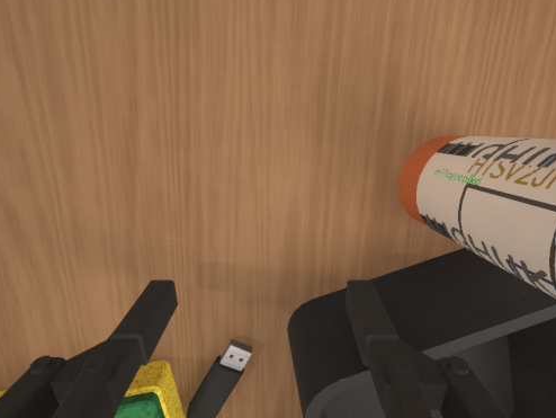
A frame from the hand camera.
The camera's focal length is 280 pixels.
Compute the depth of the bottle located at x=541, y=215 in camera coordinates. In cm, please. 6.6
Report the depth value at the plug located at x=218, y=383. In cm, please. 14.1
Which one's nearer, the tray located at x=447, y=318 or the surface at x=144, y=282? tray located at x=447, y=318
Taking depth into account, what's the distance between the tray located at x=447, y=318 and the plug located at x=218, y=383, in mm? 109
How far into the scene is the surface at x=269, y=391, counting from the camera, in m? 0.157
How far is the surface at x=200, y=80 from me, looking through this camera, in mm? 110
